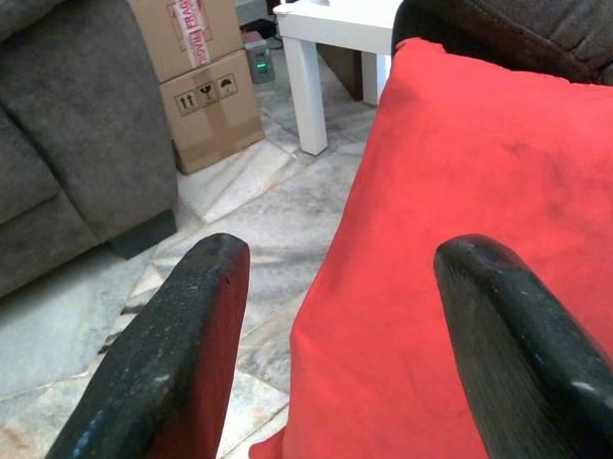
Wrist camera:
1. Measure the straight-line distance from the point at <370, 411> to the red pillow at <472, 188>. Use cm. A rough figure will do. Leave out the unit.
18
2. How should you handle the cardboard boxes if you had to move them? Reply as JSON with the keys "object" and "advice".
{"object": "cardboard boxes", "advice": "Move them one at a time, keep them upright and dry, and set them down gently, as the printed symbols suggest."}
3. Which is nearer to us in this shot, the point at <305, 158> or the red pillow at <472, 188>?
red pillow at <472, 188>
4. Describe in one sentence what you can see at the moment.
Between my two dark gripper fingers there is a large red piece of soft fabric that looks like a cushion, with a grey sofa, stacked cardboard boxes and a white table leg behind it on a pale floor.
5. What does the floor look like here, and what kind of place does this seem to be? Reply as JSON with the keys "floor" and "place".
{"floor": "pale grey and white, marble-like", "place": "a room in a home, such as a living room"}
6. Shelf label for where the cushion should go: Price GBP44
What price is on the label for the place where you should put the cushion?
The label gives a price of GBP44.
